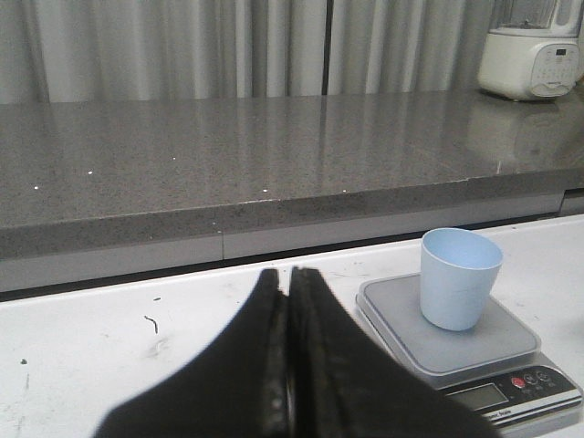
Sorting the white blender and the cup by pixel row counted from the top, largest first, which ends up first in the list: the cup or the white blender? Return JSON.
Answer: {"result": "the cup"}
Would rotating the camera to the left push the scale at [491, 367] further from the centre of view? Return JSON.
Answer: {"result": "yes"}
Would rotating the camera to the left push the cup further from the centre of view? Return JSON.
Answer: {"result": "yes"}
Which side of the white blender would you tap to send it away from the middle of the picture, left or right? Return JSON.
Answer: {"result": "left"}
